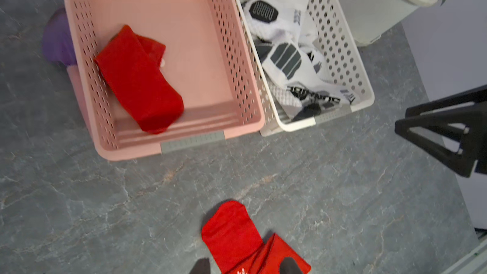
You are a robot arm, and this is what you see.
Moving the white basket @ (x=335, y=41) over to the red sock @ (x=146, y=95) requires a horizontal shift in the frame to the left.
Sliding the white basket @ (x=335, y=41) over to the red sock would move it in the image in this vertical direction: down.
